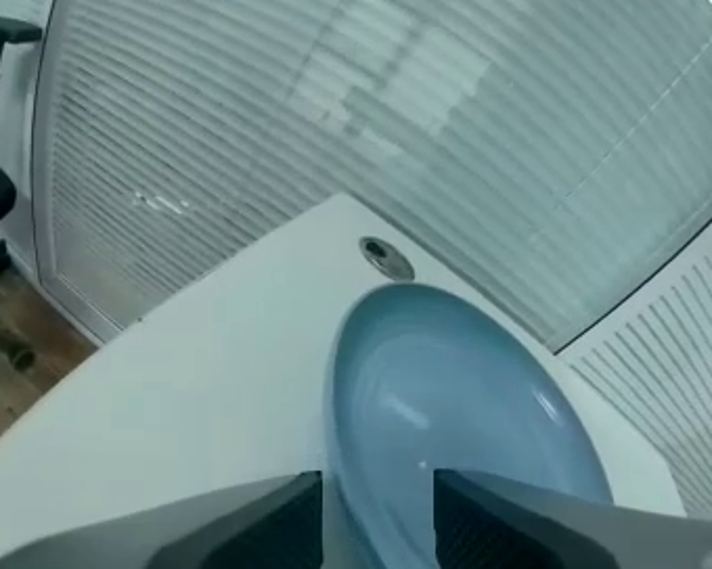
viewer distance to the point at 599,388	42.8 cm
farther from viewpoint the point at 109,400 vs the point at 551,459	the point at 551,459
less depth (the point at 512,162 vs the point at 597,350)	the point at 512,162
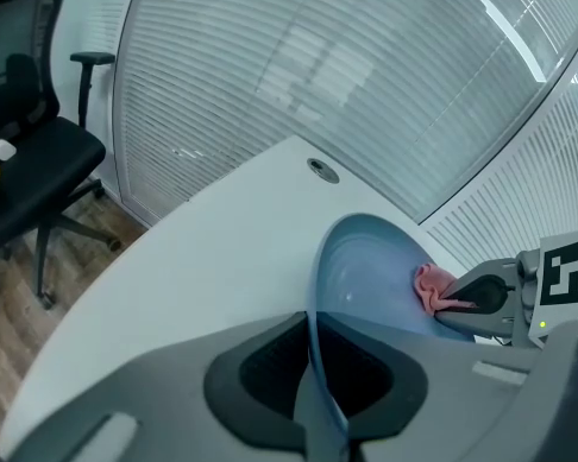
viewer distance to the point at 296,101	33.8 cm
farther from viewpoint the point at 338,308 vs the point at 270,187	the point at 270,187
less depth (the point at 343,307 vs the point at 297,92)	the point at 343,307
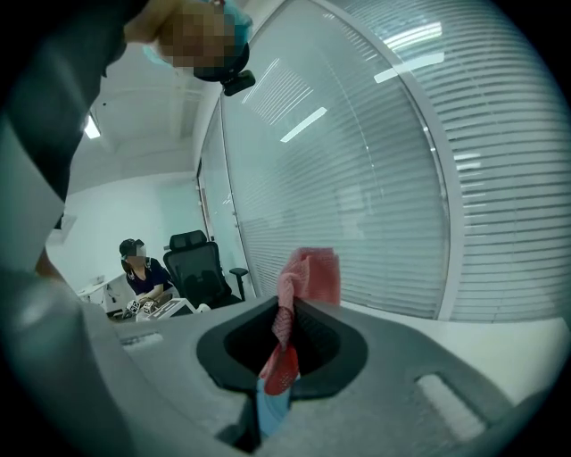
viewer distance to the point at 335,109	31.8 cm
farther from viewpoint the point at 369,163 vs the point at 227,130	the point at 227,130
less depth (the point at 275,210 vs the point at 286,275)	the point at 286,275
